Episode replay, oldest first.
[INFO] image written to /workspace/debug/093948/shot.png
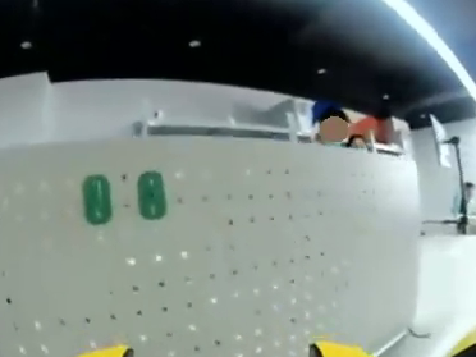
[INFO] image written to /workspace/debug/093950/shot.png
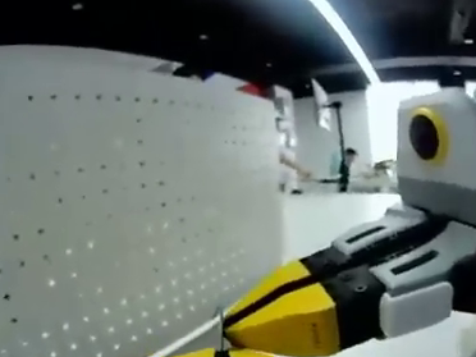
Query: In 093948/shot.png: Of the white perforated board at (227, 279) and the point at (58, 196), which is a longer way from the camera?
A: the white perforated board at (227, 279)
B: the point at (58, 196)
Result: A
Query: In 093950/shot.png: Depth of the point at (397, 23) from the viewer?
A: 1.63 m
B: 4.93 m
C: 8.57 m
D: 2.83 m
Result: D
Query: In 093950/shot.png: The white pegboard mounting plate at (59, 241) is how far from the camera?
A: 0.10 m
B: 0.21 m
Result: B
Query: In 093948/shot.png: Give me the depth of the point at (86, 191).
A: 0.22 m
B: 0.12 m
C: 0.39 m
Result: A
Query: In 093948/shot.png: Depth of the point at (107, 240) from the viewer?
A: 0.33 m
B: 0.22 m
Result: B
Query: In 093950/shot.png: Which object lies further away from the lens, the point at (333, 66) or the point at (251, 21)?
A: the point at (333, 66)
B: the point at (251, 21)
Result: A
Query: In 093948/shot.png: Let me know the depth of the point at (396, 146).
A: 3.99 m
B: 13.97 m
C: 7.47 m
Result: A
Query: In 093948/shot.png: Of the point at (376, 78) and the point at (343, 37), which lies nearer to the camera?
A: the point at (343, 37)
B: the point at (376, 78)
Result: A
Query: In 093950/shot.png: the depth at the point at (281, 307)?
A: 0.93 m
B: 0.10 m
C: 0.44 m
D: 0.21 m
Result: B
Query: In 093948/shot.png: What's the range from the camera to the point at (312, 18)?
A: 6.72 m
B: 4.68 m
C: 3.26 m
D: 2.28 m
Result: D
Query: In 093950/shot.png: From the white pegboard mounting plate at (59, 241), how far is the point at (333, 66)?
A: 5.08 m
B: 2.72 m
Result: A
